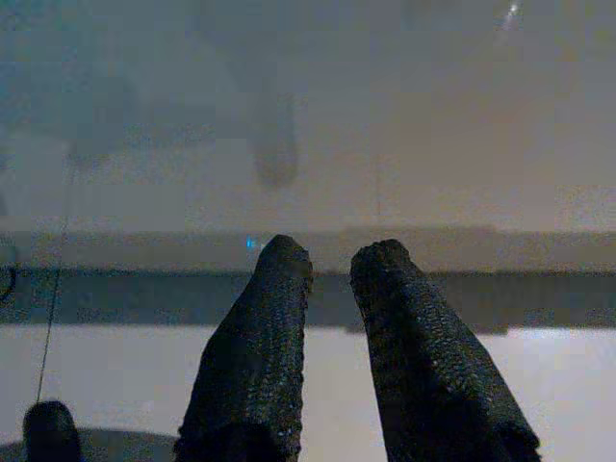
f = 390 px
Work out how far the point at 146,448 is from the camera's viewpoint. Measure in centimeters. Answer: 58.2
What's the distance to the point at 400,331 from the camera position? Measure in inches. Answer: 2.7
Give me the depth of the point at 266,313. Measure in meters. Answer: 0.068
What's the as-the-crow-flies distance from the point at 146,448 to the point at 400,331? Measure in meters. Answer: 0.660
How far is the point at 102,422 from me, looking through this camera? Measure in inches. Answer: 23.3
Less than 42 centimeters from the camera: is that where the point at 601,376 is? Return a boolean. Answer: false
